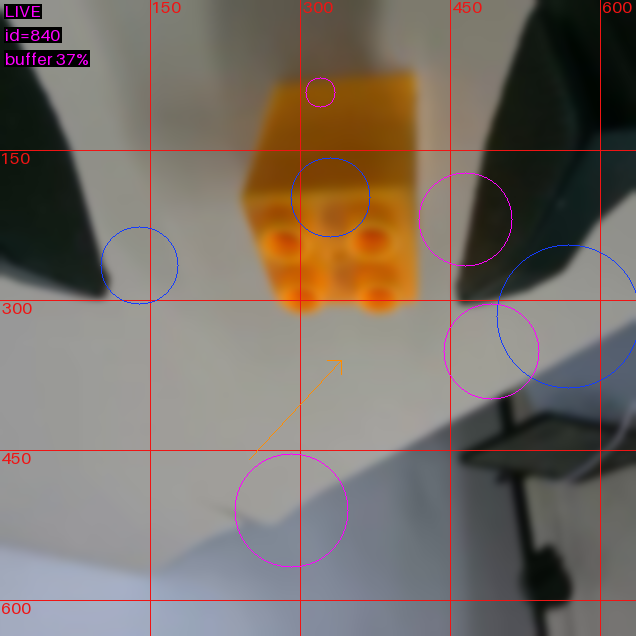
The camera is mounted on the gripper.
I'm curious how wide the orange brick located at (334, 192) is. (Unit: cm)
3.3 cm

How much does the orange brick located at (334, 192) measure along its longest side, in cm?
5.2 cm

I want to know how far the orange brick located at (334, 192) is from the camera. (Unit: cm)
9.8 cm

